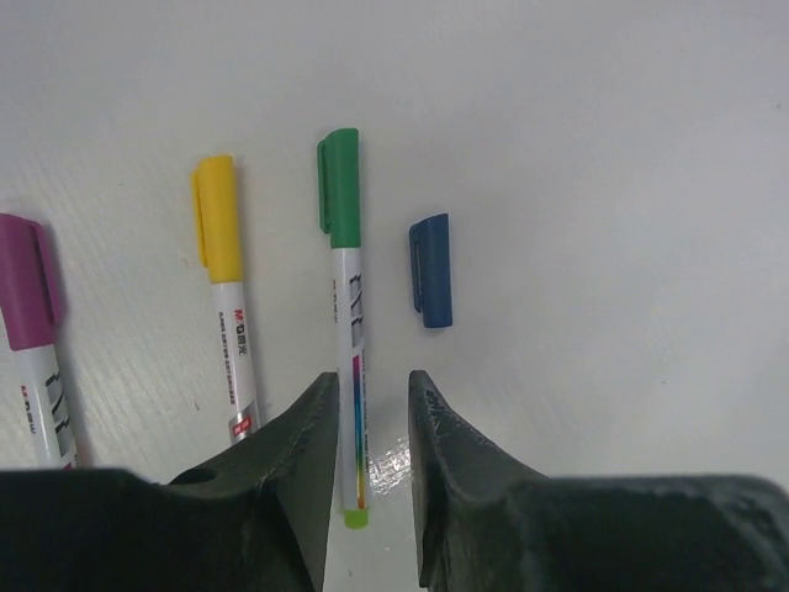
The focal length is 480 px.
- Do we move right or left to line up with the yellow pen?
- Left
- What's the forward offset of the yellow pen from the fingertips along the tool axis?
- 5.3 centimetres
